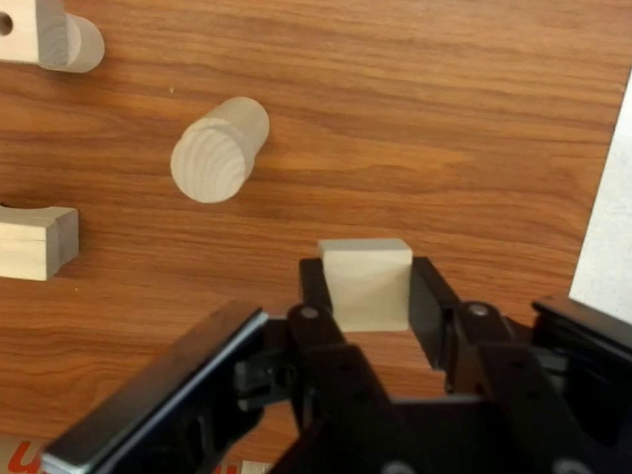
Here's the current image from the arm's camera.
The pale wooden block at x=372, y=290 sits 169 mm from the camera.
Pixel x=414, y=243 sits 289 mm from the camera.
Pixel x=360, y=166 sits 277 mm from the camera.
